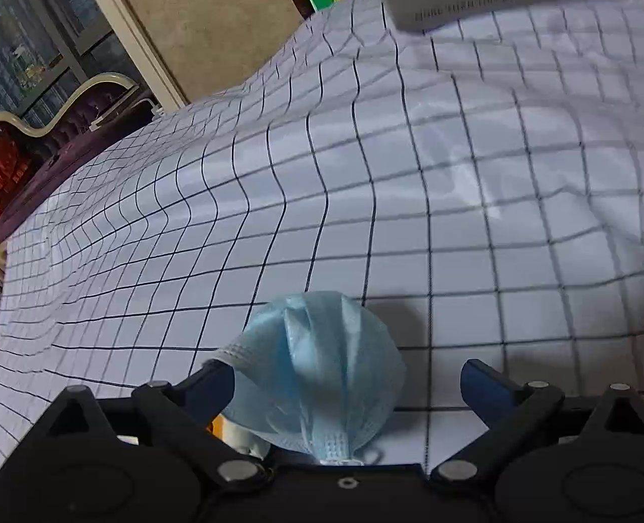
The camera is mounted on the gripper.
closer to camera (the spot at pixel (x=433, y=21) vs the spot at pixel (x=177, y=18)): the spot at pixel (x=433, y=21)
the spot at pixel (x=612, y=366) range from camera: 14.6 centimeters
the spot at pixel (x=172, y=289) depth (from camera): 30.8 centimeters
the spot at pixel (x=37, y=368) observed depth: 39.4 centimeters
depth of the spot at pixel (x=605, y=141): 18.9 centimeters
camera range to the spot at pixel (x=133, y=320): 30.9 centimeters
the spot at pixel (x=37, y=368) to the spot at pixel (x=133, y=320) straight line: 25.6 centimeters
